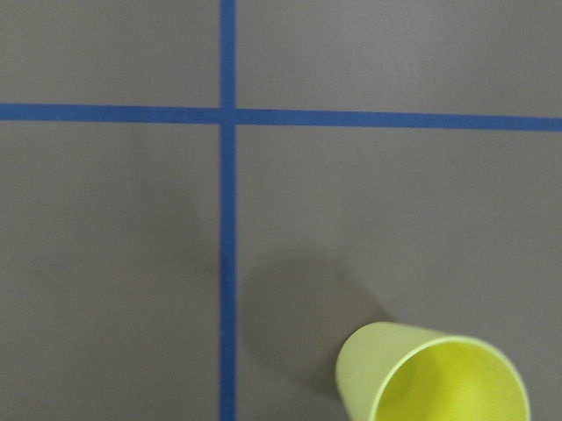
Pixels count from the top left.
Measured from the camera, point (151,166) is 0.241 m away.
Of point (490,224) and point (506,365), nearest the camera position is point (506,365).
Of point (531,88) and point (18,232), the lower depth value goes to point (18,232).
Relative to the camera, point (59,88) sits at a depth of 0.236 m.
distance from point (506,365) to point (126,214) is roughly 0.219 m
